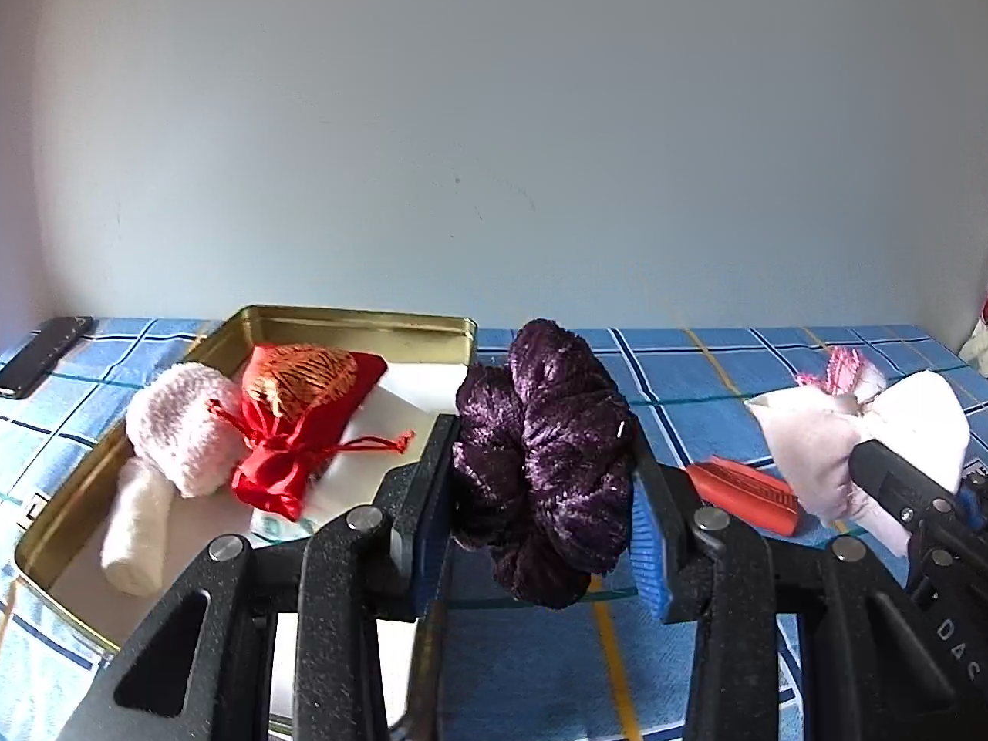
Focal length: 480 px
**Question:** A robot must reject the incorrect claim about distance to the camera. Which does it reject: the purple scrunchie is nearer or the red pouch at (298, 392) is nearer? Return JSON.
**Answer:** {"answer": "the red pouch is nearer"}

**Question:** To spot the red pouch near the end of an edge-to-edge sweep of the photo, should the sweep begin at the right or left edge? Return JSON.
**Answer:** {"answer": "right"}

**Question:** Suppose a tracker confused the two and placed the purple scrunchie at the red pouch's location. In the image, is its error toward the right or left? Return JSON.
**Answer:** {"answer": "left"}

**Question:** Someone ordered these by distance from the lens, farthest first: the red pouch, then the purple scrunchie. Is that wrong or correct? Return JSON.
**Answer:** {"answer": "correct"}

